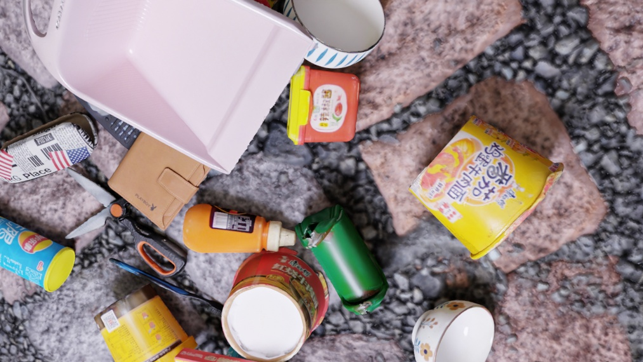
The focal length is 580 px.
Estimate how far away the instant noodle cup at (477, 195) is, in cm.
65.3
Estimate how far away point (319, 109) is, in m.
0.660
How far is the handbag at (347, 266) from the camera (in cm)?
72.0
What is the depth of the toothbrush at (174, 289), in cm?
84.1
